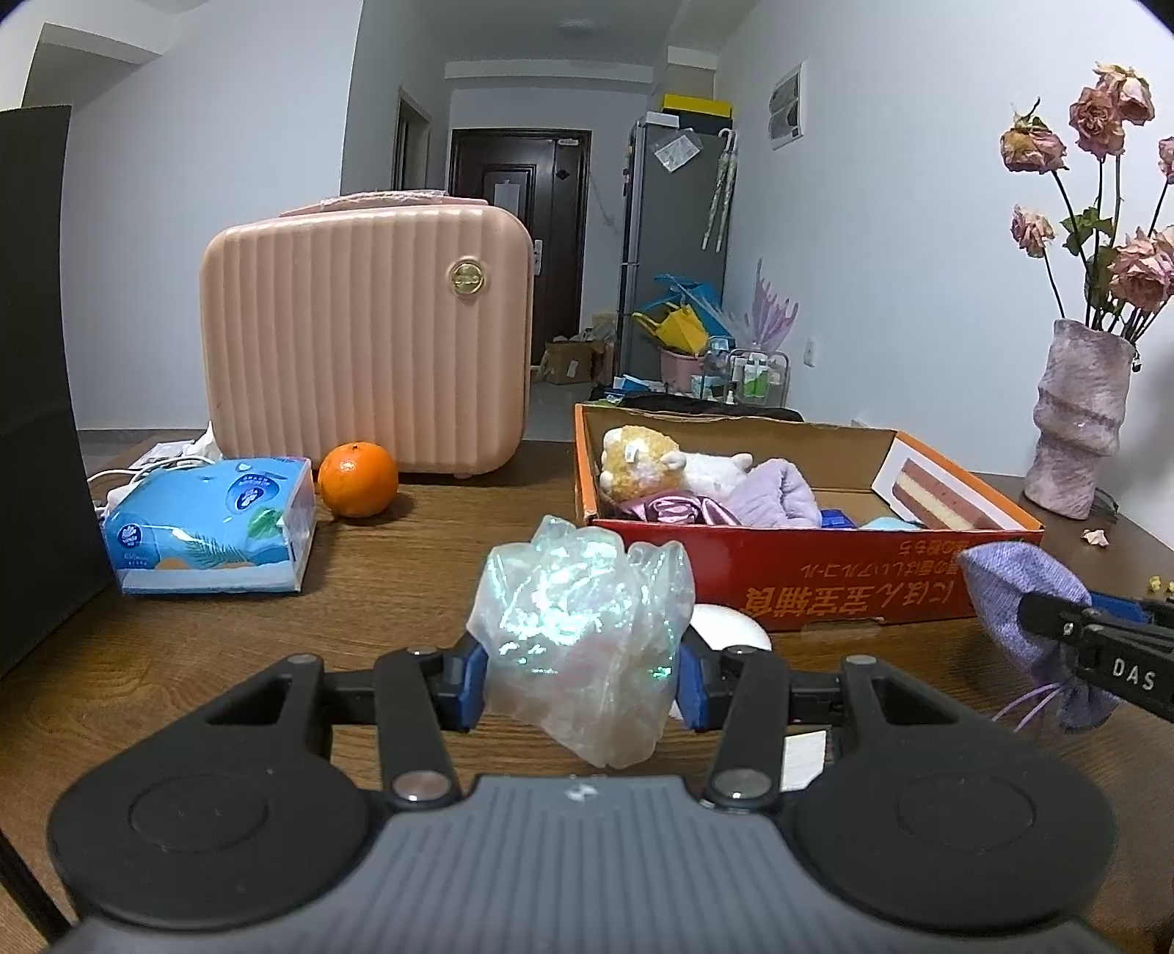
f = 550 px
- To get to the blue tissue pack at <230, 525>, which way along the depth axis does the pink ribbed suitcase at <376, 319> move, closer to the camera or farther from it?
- Closer
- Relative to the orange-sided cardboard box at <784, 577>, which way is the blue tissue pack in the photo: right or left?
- Left
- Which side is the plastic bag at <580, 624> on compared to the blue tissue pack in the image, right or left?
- Right
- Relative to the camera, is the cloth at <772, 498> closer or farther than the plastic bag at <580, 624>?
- Farther
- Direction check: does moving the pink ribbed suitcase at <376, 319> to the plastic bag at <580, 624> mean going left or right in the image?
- Right
